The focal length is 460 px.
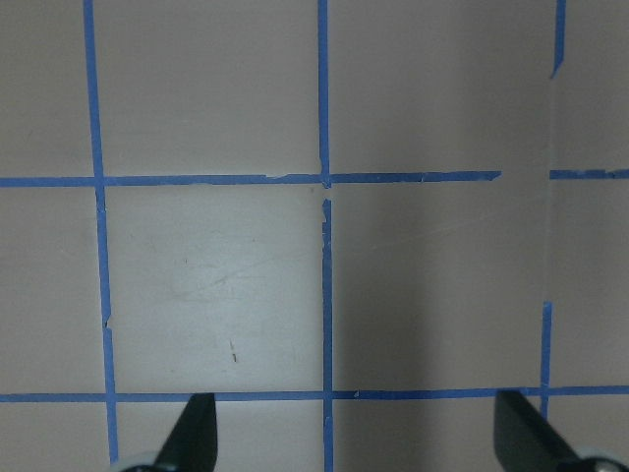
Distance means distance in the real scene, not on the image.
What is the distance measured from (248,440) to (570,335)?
37.6 centimetres

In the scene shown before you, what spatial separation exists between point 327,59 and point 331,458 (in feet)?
1.43

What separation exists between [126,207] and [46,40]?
0.19 meters

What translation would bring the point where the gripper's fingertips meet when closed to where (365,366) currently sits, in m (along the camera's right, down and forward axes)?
(0.041, 0.085, 0.344)

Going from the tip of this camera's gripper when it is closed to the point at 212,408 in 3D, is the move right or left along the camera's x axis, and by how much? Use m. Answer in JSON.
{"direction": "left", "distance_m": 0.045}

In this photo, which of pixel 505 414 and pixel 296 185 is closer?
pixel 505 414

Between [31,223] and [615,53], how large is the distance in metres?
0.64

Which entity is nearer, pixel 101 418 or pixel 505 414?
pixel 505 414

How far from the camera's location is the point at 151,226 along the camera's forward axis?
19.23 inches

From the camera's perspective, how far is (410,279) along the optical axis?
1.623ft

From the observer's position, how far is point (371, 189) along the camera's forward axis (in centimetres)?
48.5

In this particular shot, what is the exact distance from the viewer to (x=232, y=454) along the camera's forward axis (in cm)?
51.5

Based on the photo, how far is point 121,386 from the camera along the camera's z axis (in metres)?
0.51

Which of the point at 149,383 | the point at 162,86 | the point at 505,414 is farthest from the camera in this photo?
the point at 149,383

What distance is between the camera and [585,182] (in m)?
0.48

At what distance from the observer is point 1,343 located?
500 millimetres

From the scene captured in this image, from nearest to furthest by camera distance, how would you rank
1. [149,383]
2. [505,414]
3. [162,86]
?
1. [505,414]
2. [162,86]
3. [149,383]

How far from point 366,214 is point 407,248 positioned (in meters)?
0.06

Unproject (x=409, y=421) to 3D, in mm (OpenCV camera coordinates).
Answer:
(103, 206, 511)

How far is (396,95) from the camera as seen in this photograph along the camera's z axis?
47.5 centimetres

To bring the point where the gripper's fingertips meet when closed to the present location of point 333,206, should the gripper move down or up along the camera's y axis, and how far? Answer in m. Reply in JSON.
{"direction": "up", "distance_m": 0.090}

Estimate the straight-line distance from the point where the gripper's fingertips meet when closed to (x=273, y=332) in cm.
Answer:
34.9

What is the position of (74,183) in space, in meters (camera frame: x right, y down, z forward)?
(-0.258, -0.058, 0.483)

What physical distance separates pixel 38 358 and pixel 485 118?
54.9 centimetres

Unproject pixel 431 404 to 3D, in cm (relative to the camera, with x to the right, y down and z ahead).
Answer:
(12.8, 18.6, 50.9)

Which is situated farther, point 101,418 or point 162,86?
point 101,418

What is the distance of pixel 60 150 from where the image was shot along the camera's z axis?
18.90 inches
